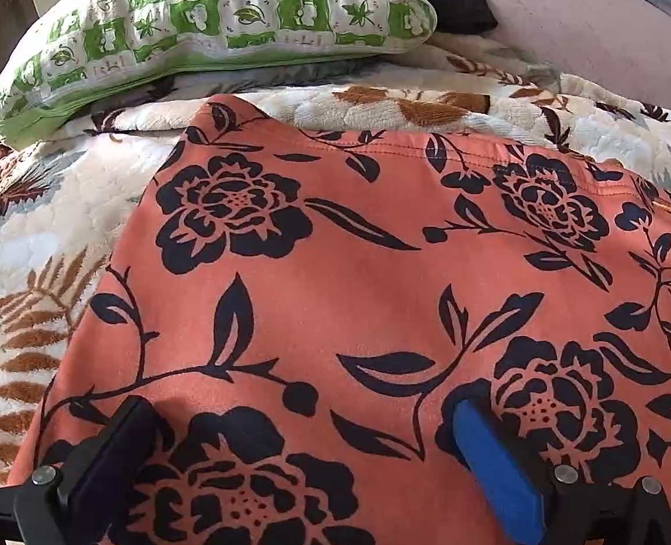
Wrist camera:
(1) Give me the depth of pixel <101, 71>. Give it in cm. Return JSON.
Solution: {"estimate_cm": 25}
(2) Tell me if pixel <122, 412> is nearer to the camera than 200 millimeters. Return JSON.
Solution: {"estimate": true}
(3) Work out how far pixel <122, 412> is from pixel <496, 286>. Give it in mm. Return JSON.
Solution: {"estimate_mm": 135}
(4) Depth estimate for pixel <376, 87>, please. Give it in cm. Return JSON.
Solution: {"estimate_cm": 30}
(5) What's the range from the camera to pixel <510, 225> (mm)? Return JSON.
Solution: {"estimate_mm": 159}
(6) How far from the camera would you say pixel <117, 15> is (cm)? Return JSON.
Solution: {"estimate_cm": 22}
